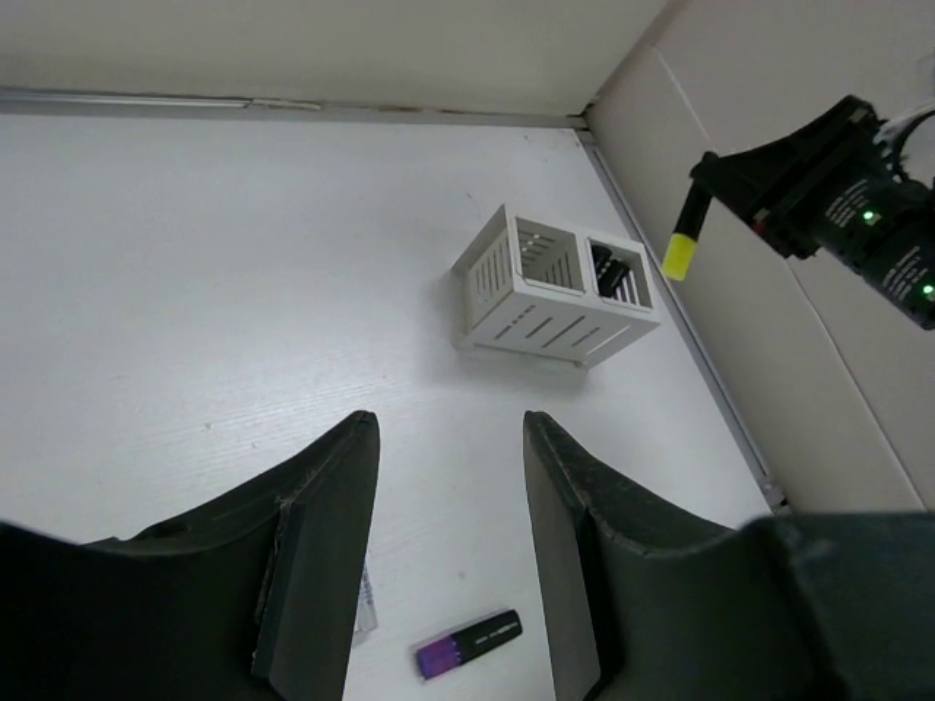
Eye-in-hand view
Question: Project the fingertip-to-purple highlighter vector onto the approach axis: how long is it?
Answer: 4 centimeters

